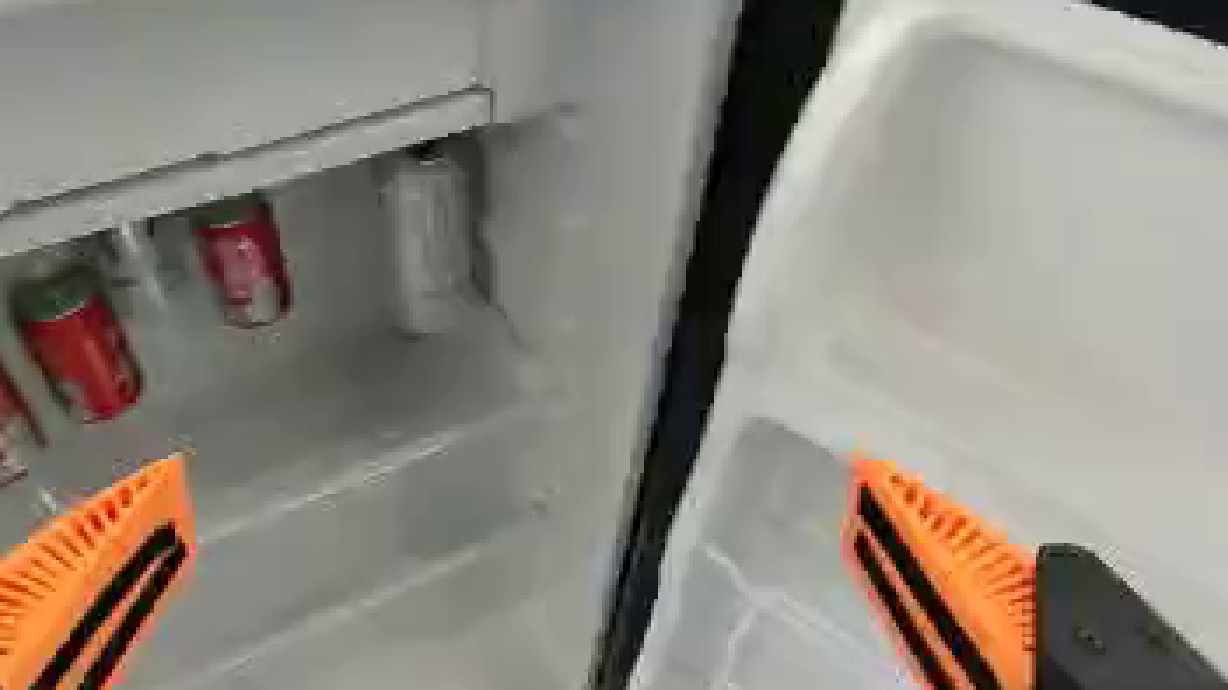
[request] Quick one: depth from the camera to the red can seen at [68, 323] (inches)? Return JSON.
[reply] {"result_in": 20.3}
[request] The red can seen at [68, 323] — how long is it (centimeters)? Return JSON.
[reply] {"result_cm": 10.5}
